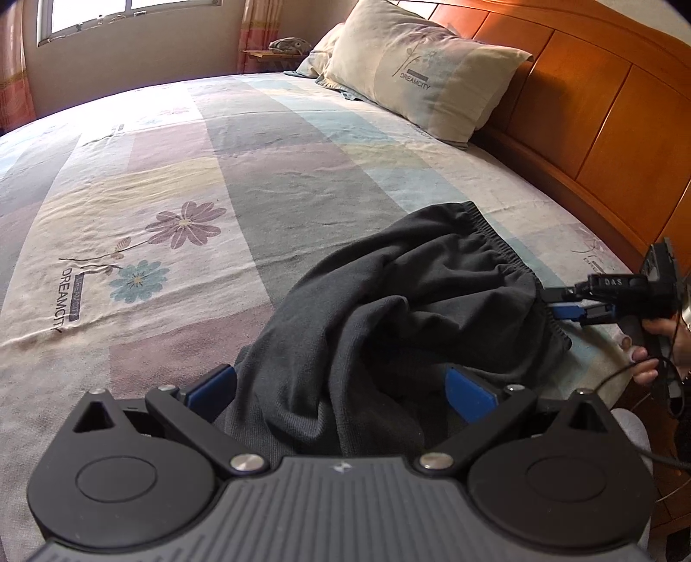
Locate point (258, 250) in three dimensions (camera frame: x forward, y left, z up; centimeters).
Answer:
(36.3, 9.6, 4.8)

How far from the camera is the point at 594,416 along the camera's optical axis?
0.068 metres

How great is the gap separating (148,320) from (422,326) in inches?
10.14

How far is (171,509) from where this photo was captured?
0.140 ft

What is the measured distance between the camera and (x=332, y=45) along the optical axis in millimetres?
1179

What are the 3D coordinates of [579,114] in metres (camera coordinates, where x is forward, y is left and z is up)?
(0.548, -0.597, 0.443)

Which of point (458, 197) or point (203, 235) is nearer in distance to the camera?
point (203, 235)

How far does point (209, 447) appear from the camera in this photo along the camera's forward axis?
6.5cm

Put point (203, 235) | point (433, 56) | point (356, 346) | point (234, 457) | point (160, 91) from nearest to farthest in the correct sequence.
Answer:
point (234, 457)
point (356, 346)
point (203, 235)
point (433, 56)
point (160, 91)

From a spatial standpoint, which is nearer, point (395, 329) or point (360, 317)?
point (360, 317)

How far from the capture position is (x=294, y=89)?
1004 mm

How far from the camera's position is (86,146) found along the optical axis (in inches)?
20.53

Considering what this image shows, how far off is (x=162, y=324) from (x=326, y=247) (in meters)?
0.206

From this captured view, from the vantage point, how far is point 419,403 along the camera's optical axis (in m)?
0.238

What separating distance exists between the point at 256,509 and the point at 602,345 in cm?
48.5

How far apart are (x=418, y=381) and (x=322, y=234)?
0.226 meters

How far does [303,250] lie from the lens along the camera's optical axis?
1.228ft

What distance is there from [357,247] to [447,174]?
1.274ft

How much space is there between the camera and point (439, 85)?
691 mm

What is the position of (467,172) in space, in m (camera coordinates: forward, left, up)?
(0.644, -0.281, 0.266)

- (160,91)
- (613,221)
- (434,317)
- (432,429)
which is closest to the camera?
(432,429)

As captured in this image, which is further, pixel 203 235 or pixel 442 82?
pixel 442 82

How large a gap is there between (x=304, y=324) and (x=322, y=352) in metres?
0.031
